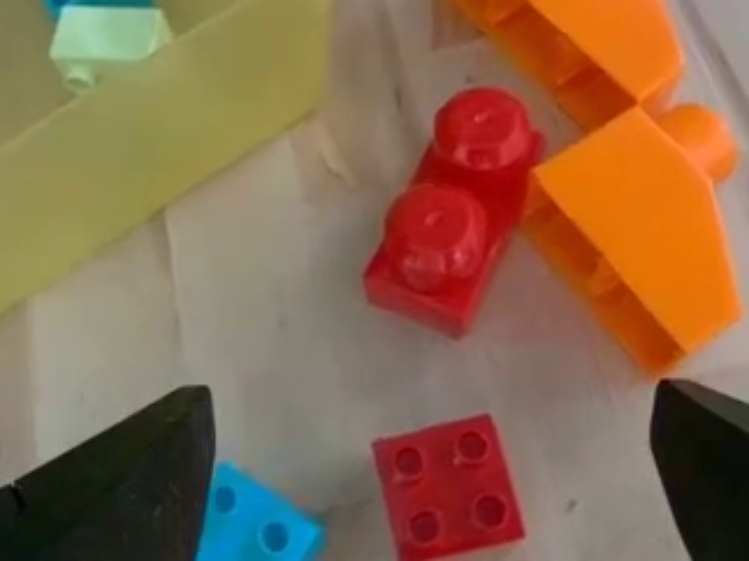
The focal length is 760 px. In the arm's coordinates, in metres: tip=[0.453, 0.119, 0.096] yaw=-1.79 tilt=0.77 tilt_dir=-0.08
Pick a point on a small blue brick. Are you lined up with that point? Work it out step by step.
Small blue brick: pixel (260, 536)
Where the gripper would land if lowered vertically: (464, 502)
Offset right in the picture ≈ -0.049 m
Offset up in the picture ≈ -0.009 m
Picture right, in the arm's axes = (cos(yaw), sin(yaw)) = (cos(-1.79), sin(-1.79)) = (-0.217, -0.976)
Picture up, in the arm's axes = (-sin(yaw), cos(yaw)) = (0.976, -0.217)
Move = offset right × picture right + offset up × picture up = -0.049 × (-0.217, -0.976) + (-0.009) × (0.976, -0.217) = (0.002, 0.050) m
Goal = tip + move = (0.453, 0.119) + (0.002, 0.050) = (0.455, 0.169) m
Length of the move = √(0.002² + 0.050²) = 0.050 m
Lined up (within 0.02 m)? 0.050 ≥ 0.02, so no
